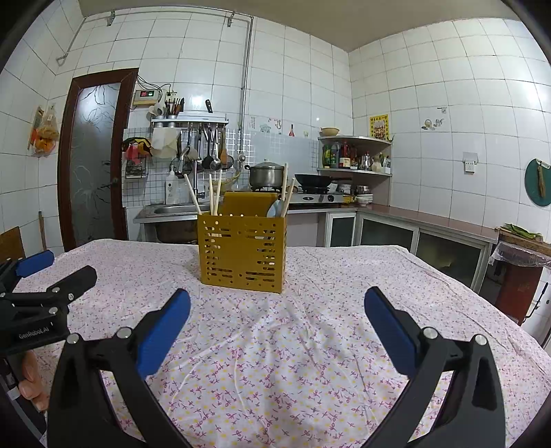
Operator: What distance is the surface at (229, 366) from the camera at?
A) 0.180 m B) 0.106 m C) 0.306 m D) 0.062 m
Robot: A
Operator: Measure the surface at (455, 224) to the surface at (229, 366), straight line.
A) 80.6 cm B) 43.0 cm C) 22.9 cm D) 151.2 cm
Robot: D
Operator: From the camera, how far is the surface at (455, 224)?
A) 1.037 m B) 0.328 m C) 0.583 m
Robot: A
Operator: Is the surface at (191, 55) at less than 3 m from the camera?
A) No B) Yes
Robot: B
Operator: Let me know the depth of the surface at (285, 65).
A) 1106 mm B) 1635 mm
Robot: B
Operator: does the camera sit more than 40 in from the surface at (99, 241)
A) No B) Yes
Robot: A
